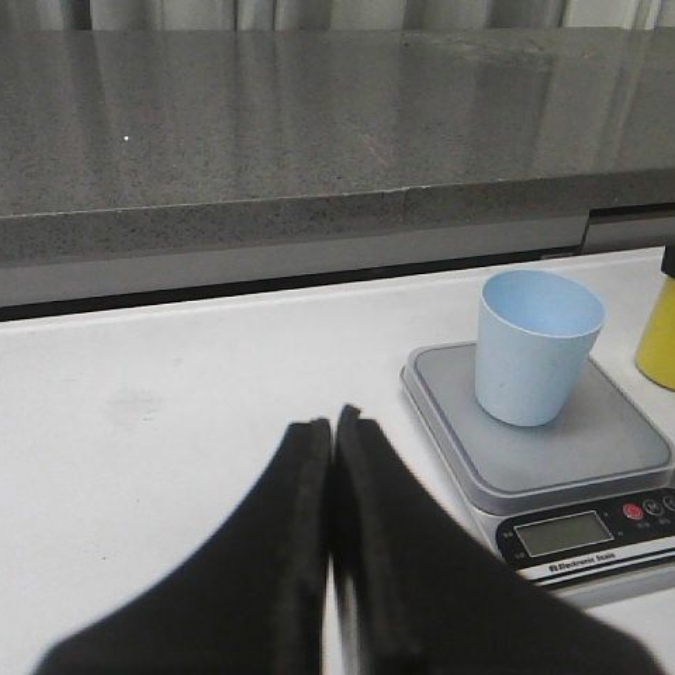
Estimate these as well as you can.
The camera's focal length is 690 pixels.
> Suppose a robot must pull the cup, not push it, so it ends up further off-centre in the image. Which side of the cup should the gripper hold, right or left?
right
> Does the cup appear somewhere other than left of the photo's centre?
yes
